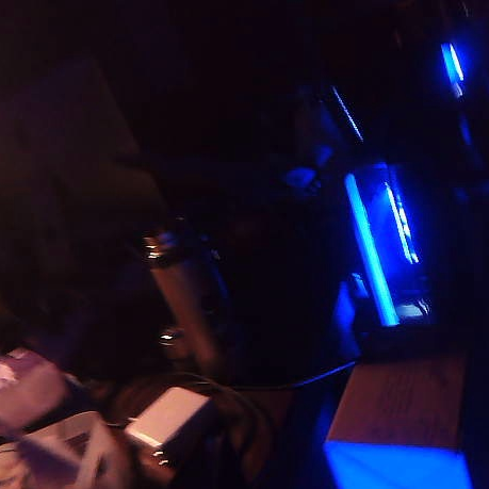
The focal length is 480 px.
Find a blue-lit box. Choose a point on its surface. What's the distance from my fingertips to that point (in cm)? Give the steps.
Where the fingertips would meet: at (213, 442), depth ~ 9.6 cm
Blue-lit box: at (395, 457), depth ~ 40.1 cm
Forward = object depth - fingertip depth = 40.1 - 9.6 = 30.5 cm
Right of the fingertips ~ 12.2 cm
Down from the fingertips ~ 13.1 cm
Total distance = sqrt(forward**2 + right**2 + down**2) = sqrt(30.5**2 + 12.2**2 + 13.1**2) = 35.4 cm
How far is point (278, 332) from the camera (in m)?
0.696
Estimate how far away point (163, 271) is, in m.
0.566
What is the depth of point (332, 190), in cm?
79.0
